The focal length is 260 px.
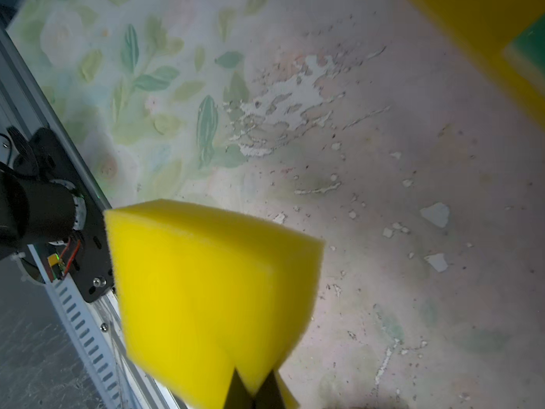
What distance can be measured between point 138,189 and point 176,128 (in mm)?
76

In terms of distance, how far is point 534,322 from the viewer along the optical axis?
0.208 meters

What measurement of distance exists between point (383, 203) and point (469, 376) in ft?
0.467

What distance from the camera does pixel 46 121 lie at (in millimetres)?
306

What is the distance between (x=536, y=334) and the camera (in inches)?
8.17

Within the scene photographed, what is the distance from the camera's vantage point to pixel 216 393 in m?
0.082

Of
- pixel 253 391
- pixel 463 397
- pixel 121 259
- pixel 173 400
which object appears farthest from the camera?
pixel 173 400

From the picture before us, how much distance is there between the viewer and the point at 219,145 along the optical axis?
26.2 cm

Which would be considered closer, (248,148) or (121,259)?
(121,259)

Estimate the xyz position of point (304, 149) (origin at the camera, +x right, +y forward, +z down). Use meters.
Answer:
(0.028, 0.245, -0.046)

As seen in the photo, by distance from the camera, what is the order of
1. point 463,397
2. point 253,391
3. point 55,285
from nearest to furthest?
point 253,391, point 463,397, point 55,285

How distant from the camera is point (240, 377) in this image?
8.0 cm

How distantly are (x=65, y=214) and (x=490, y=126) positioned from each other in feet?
1.277

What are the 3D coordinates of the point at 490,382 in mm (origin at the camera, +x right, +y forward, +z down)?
(167, 212, 129)

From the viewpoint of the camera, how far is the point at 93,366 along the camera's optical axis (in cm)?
28.0

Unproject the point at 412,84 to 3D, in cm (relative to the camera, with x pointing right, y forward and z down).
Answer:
(11.2, 23.0, -9.1)

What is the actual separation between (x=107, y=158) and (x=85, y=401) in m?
0.269

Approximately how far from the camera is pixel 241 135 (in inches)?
10.14

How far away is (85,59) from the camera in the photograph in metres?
0.298

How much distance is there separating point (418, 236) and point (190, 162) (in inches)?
8.55

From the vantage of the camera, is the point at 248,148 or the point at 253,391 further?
the point at 248,148

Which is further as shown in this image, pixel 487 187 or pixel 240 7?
pixel 240 7

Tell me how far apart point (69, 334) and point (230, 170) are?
10.66 inches
